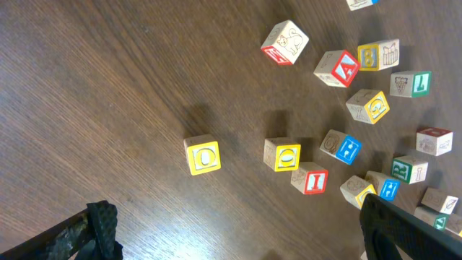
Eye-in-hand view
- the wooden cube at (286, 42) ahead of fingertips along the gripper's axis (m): 0.173
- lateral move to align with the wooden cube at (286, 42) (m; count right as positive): +0.054
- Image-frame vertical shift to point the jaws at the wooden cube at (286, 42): up
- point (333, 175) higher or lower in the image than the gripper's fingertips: higher
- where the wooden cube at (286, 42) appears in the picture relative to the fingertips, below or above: above
